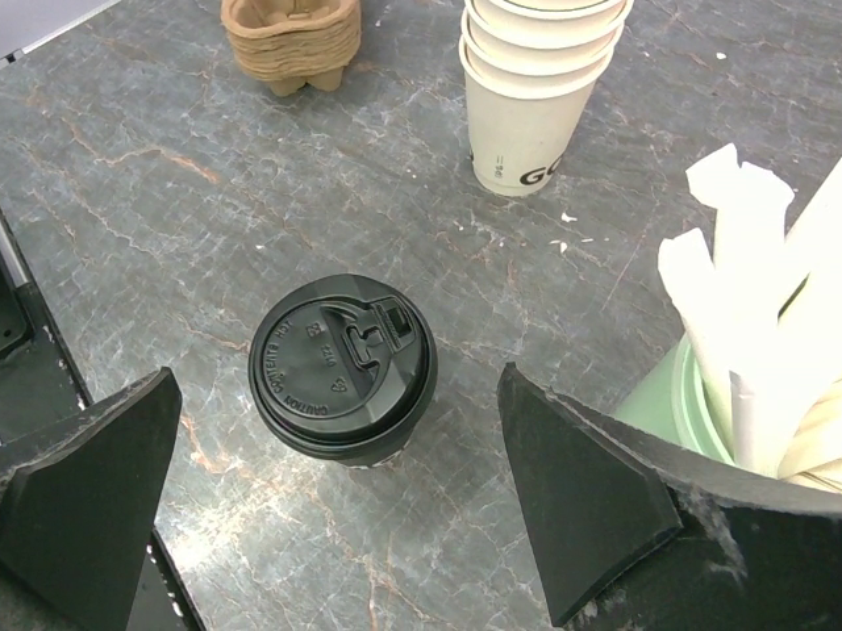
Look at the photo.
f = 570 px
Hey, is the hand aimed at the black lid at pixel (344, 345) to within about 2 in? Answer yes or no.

no

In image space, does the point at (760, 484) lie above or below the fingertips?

In the picture, the point at (760, 484) is below the fingertips.

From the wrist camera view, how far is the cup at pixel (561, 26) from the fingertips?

About 236 mm from the cup at pixel (561, 26).

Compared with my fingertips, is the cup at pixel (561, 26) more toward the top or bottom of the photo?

The cup at pixel (561, 26) is nearer the top of the photo than the fingertips.

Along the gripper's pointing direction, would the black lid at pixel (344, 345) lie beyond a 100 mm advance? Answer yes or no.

no

